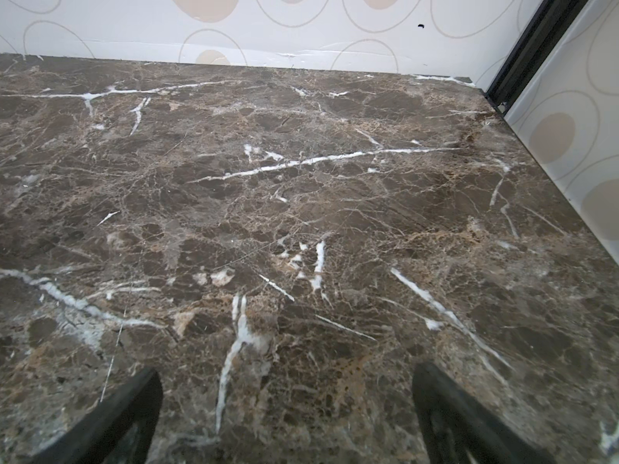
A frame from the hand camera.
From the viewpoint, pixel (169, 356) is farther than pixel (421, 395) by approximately 2.1 inches.
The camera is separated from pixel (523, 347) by 7.0 inches.
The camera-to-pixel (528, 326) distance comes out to 7.3 inches.
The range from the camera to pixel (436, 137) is 11.8 inches.
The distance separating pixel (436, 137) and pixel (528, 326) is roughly 7.6 inches.
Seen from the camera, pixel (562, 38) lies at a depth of 13.4 inches.
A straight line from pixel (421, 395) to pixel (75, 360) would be 7.1 inches long.
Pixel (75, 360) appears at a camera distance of 5.5 inches.
